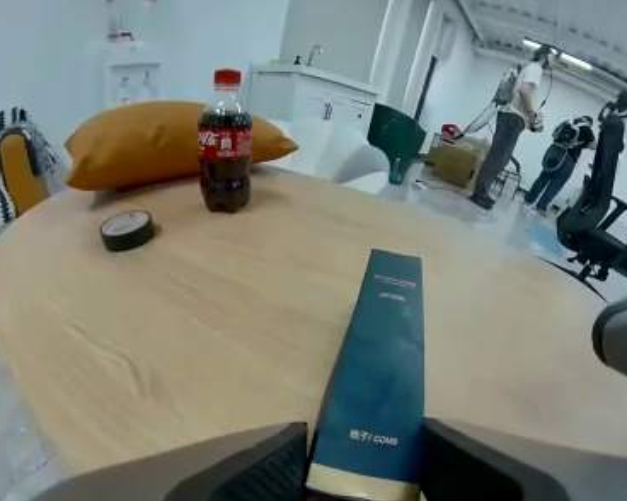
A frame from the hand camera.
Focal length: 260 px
Measured from the camera, the box seen at column 379, row 358 is 4.0 inches away.
The range from the camera to point column 363, row 471 is 2.6 inches.
The estimated depth of point column 556, row 375 from the camera is 5.7 inches.
Along the camera's viewing axis, point column 418, row 236 is 13.1 inches out.
Comparing point column 421, row 297 with point column 529, row 241, the nearer to the camera is point column 421, row 297.
From the viewpoint of this photo, point column 559, row 403 is 4.8 inches away.
The scene depth at point column 385, row 384 is 3.7 inches.
